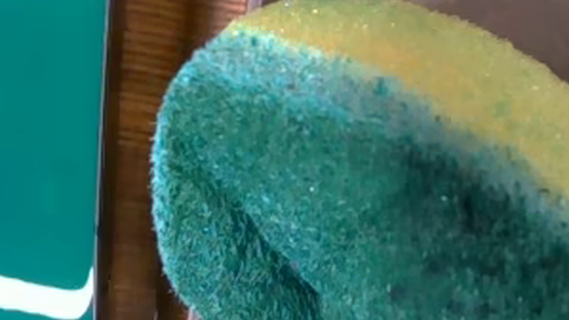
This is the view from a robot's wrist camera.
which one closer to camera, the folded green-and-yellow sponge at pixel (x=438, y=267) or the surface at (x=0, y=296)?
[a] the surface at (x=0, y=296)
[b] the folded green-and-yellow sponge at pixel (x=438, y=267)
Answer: b
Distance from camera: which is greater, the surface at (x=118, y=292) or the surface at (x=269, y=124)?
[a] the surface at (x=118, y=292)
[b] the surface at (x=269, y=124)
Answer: a
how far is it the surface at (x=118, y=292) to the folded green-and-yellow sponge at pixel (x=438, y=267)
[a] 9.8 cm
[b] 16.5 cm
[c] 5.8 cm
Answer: b
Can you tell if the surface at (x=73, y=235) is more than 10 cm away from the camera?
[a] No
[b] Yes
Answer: b
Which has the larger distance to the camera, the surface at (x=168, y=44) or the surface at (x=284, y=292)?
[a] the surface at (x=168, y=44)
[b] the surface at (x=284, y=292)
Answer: a
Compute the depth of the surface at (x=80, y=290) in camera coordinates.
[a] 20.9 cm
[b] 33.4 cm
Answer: a
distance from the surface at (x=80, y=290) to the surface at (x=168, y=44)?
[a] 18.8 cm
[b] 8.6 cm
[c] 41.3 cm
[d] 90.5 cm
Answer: b
